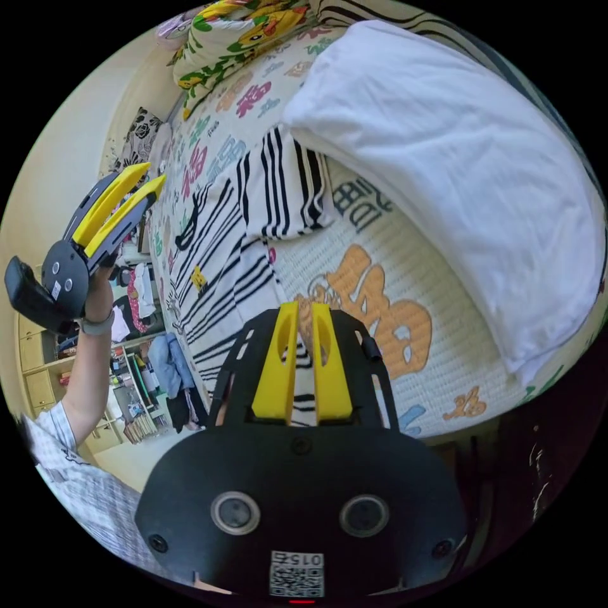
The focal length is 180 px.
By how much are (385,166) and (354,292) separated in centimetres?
14.3

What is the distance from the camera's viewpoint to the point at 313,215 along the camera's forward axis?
0.734 feet

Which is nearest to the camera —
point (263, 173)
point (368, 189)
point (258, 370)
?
point (258, 370)

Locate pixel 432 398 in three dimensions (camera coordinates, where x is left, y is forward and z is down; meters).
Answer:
(-0.163, 0.180, 0.113)

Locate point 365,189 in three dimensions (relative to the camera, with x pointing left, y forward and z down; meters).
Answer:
(-0.071, 0.182, -0.147)

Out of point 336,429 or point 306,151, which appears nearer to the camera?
point 336,429

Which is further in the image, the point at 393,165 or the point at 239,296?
the point at 239,296

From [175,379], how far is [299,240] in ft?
2.888

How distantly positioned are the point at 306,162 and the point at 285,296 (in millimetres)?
208

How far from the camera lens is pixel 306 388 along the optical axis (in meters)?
0.285

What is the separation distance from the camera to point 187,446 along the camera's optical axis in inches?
1.57

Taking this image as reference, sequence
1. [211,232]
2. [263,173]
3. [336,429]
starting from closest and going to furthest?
[336,429] < [263,173] < [211,232]

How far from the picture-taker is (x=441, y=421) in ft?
0.586

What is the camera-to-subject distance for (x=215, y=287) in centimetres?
39.8

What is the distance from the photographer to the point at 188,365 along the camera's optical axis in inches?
29.19

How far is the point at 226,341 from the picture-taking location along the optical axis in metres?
0.419

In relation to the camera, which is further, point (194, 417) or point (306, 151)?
point (194, 417)

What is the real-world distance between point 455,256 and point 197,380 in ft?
3.077

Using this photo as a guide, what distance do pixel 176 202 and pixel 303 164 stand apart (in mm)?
647

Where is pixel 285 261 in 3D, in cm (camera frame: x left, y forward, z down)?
(3.3, 26.5, -7.3)

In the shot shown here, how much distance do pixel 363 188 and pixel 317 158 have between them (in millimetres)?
87

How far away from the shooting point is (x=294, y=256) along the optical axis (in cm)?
25.3

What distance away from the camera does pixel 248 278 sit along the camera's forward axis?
1.040 feet
